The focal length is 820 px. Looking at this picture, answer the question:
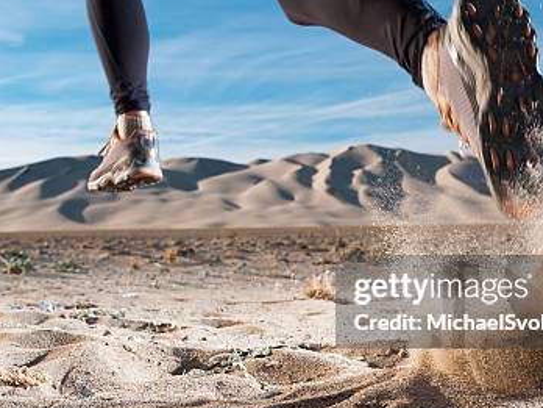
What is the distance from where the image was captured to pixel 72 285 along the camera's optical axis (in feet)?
29.0

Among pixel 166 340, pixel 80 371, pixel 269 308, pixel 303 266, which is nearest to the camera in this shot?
pixel 80 371

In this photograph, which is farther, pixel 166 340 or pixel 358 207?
pixel 358 207

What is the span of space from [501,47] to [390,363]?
2.34m

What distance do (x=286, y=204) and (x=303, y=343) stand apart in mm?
63969

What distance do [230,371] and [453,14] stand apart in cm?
216

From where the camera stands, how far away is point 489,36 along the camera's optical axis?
1.62m

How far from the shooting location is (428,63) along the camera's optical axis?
175 centimetres

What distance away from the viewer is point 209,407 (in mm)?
2608

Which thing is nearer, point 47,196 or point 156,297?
point 156,297

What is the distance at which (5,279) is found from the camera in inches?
378

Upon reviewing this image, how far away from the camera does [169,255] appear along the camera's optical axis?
1290cm

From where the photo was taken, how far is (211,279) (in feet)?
32.2

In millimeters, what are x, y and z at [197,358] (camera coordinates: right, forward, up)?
(-339, 3762, -706)

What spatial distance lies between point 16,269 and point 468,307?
8618 millimetres

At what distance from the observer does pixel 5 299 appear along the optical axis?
7.28 metres

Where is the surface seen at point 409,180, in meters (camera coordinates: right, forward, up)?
(11.94, 71.32, 2.04)

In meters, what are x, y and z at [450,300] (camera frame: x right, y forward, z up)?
(0.61, 2.85, -0.33)

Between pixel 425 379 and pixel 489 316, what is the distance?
0.96 ft

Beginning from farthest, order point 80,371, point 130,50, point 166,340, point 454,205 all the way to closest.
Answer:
point 454,205, point 166,340, point 80,371, point 130,50

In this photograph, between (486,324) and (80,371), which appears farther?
(80,371)

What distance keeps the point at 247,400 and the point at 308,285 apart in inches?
206

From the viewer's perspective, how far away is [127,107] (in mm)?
2717
